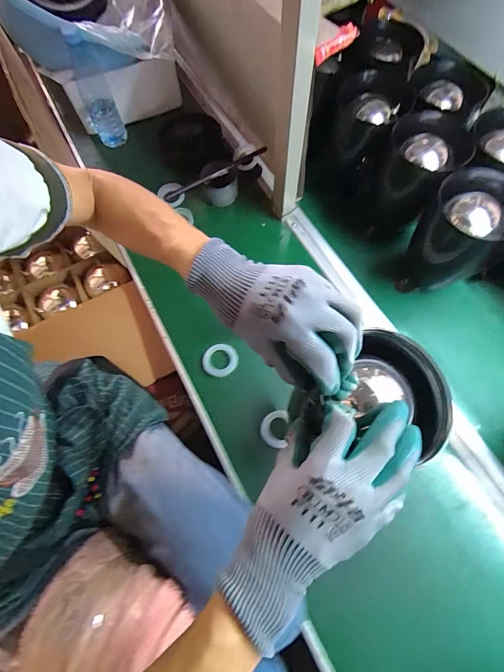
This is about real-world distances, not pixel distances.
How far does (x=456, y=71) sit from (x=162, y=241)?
0.65 metres

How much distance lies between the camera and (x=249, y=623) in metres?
0.22

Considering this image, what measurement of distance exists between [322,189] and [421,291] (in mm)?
293

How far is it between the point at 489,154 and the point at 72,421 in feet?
2.47

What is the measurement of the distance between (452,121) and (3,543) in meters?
0.86

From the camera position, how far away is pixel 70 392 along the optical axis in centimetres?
45.8

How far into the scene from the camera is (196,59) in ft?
2.59

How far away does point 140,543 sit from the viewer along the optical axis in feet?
1.49

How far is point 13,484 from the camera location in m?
0.32

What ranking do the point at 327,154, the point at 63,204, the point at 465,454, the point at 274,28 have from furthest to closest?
the point at 327,154 > the point at 465,454 > the point at 274,28 > the point at 63,204

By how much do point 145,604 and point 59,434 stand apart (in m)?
0.22

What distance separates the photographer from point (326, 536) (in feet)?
0.76

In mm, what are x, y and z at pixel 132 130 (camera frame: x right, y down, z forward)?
(-327, -561, 897)

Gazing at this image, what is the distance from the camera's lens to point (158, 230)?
1.066 ft

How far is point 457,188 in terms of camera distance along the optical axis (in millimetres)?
518

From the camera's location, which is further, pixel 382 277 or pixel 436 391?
pixel 382 277

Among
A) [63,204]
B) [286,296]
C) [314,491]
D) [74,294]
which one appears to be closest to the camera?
[314,491]

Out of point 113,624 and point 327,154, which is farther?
point 327,154

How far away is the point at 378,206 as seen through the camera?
659 millimetres

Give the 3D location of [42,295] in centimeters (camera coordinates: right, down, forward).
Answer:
(-46.9, -9.1, 73.5)

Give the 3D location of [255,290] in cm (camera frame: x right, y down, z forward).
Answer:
(0.3, -3.8, 27.2)

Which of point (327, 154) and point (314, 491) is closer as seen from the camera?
point (314, 491)

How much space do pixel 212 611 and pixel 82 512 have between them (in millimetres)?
293
